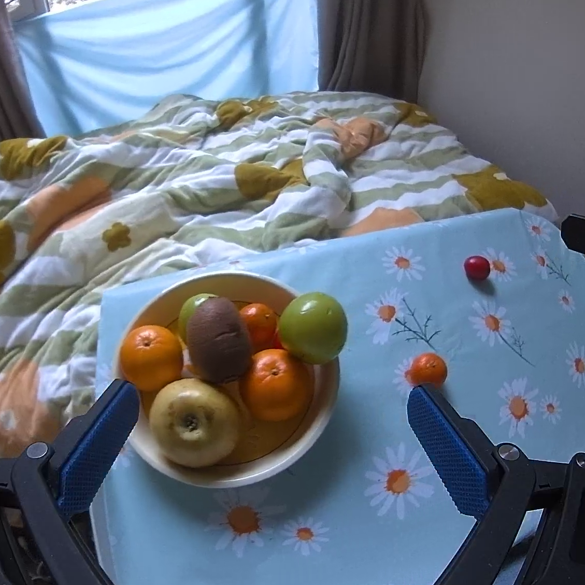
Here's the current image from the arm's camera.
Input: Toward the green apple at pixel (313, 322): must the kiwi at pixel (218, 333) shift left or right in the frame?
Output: right
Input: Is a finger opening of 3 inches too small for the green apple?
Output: no
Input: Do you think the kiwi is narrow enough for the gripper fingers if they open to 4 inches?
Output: yes
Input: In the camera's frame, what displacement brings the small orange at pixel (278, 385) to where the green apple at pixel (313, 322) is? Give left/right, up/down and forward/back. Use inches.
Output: right by 1.0 inches / up by 1.9 inches / back by 0.2 inches
